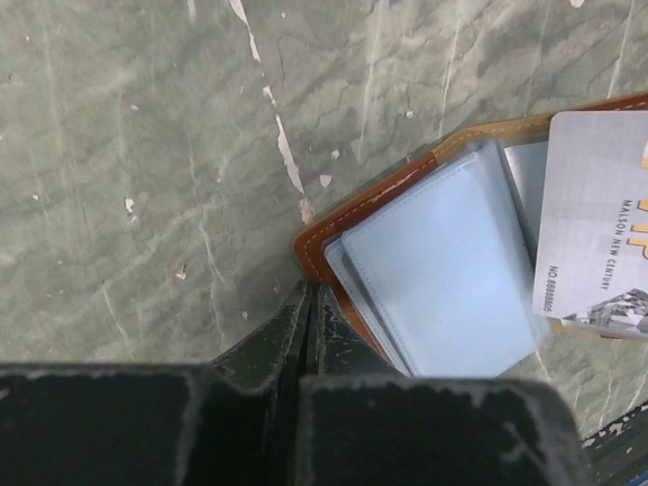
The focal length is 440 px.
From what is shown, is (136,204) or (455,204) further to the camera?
(455,204)

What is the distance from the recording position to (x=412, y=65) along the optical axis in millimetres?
140

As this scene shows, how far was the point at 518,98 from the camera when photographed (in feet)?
0.514

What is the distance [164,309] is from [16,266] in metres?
0.041

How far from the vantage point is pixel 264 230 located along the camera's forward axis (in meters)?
0.141

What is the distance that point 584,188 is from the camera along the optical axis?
125 mm

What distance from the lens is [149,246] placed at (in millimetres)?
131

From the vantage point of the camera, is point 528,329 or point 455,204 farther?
point 528,329

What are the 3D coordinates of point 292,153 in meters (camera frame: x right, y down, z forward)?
(-0.010, -0.028, 0.136)

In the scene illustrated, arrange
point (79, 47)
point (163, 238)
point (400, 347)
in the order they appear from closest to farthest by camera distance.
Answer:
point (79, 47) < point (163, 238) < point (400, 347)

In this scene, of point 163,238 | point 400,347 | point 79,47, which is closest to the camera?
point 79,47

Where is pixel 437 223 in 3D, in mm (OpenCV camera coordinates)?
(38, -6, 147)

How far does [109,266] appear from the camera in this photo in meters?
0.129

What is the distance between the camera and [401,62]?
0.138m

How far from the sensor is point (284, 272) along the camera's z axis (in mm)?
148

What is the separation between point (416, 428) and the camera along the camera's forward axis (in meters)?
0.031

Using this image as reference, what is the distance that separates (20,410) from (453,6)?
0.152 m

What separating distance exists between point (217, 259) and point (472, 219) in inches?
3.39

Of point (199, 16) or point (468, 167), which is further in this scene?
point (468, 167)

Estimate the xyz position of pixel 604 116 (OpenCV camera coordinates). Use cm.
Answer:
(7.3, -3.3, 11.1)

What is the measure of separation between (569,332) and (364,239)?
0.431ft

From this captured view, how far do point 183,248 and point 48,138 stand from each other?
4.5 cm

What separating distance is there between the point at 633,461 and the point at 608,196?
232 mm
